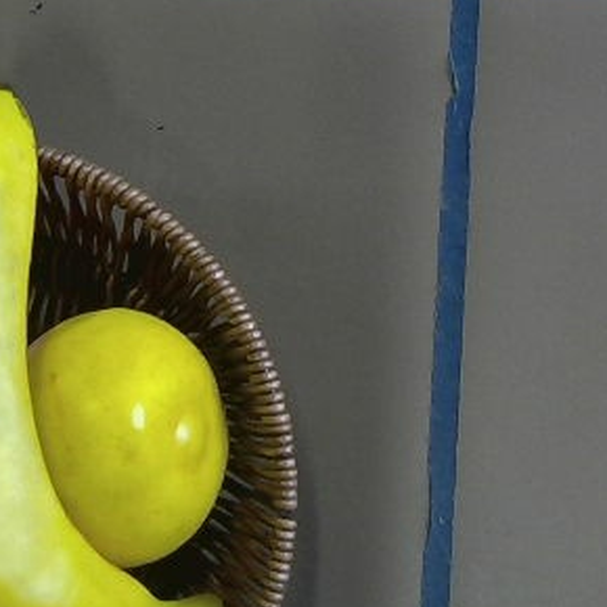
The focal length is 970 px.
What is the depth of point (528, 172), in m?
0.35
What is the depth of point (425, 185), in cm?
35.0
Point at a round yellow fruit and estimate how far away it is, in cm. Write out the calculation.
Position in the image: (130, 434)
Opposite edges: (95, 313), (174, 551)
Size in pixels = √((174 − 95)² + (551 − 313)²) = 251 px
Physical size ≈ 7.6 cm
Distance = focal length × physical size ÷ size in pixels = 970 × 7.6 ÷ 251 = 29.4 cm
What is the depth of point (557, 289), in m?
0.35
